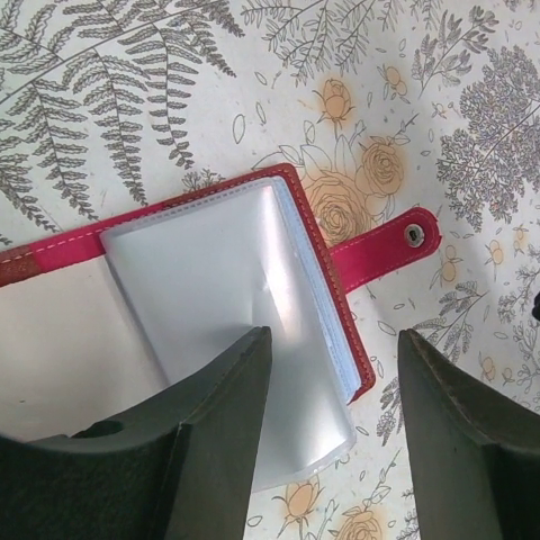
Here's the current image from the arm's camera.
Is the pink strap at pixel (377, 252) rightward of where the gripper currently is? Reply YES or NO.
YES
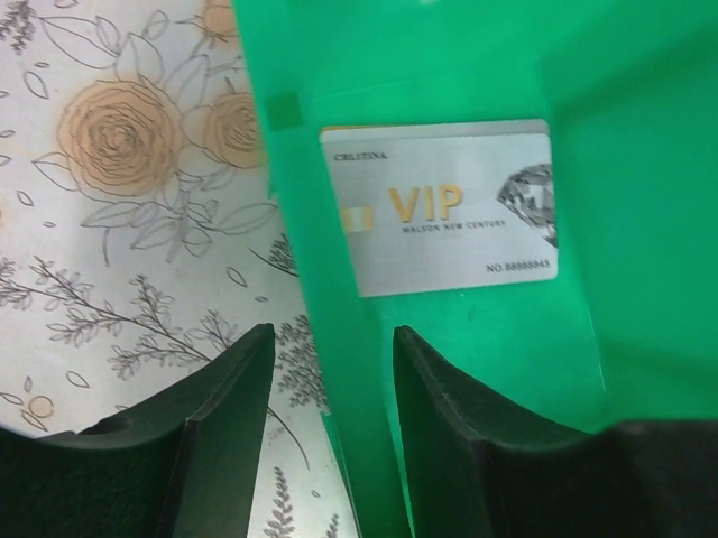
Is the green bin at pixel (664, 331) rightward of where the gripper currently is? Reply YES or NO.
YES
